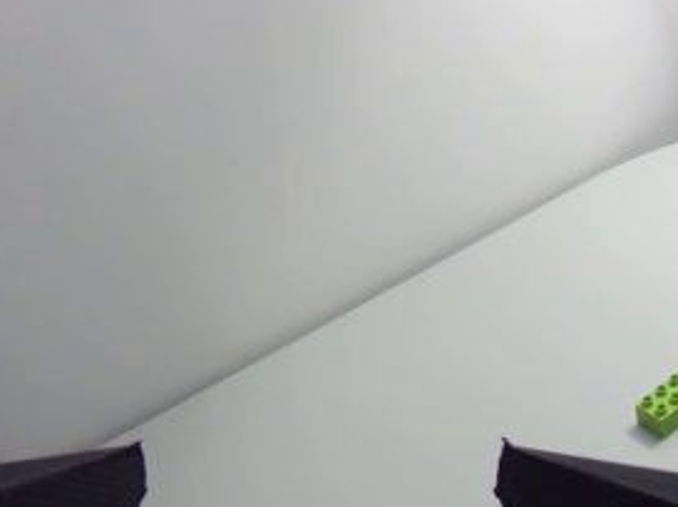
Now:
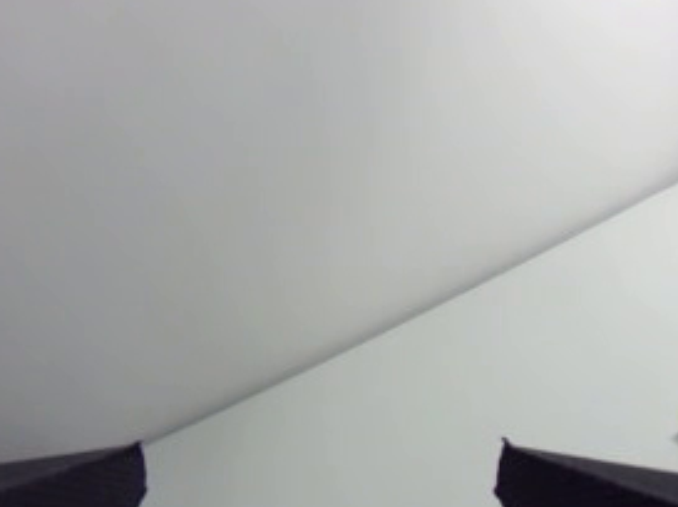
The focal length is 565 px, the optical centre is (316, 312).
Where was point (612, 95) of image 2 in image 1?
[558, 77]
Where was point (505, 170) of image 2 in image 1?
[448, 153]
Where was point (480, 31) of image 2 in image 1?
[422, 12]
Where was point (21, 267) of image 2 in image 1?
out of view
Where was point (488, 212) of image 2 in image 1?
[430, 197]
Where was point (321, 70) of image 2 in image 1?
[257, 55]
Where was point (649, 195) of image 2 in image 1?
[596, 176]
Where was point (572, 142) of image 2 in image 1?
[517, 125]
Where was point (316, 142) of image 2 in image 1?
[252, 129]
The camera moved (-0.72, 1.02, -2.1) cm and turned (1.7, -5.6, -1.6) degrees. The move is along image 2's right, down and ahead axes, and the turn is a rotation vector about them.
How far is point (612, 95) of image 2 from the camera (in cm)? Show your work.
Same point in image 1: (558, 77)
Lens distortion: too large to triangulate
Estimated depth ≈ 82.8 cm
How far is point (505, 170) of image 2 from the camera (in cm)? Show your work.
Same point in image 1: (448, 153)
Lens distortion: too large to triangulate
Estimated depth ≈ 82.9 cm
